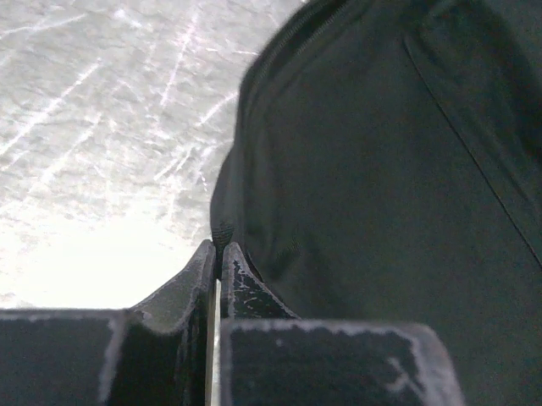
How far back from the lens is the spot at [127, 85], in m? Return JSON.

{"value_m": 0.286}

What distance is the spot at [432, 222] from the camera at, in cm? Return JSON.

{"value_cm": 28.0}

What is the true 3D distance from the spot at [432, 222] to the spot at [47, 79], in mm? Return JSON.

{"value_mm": 319}

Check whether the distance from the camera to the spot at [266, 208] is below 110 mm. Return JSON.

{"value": false}

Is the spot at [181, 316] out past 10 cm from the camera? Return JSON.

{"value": false}

